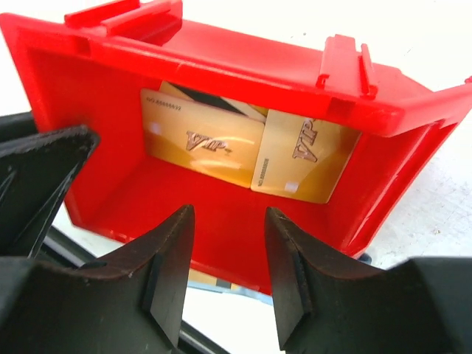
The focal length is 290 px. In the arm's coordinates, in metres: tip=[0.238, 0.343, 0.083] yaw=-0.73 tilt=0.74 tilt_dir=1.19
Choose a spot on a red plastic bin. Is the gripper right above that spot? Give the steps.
Red plastic bin: pixel (243, 74)
Spot straight below the gripper: (254, 187)
Offset right in the image ≈ 0.019 m, ignoring height (the point only appears left of the landing spot because of the viewpoint)
Offset up in the image ≈ 0.060 m
Image right, in the arm's axes = (cos(yaw), sin(yaw)) = (cos(-0.73), sin(-0.73)) = (0.745, -0.667)
Image up, in the arm's axes = (-sin(yaw), cos(yaw)) = (0.667, 0.745)
Move = offset right * image right + offset up * image up = 0.019 * (0.745, -0.667) + 0.060 * (0.667, 0.745) = (0.054, 0.032) m
Goal = tip + move = (0.238, 0.343) + (0.054, 0.032) = (0.292, 0.375) m
Length of the move = sqrt(0.054^2 + 0.032^2) = 0.063 m
Lined up (within 0.02 m)? 0.063 >= 0.02, so no
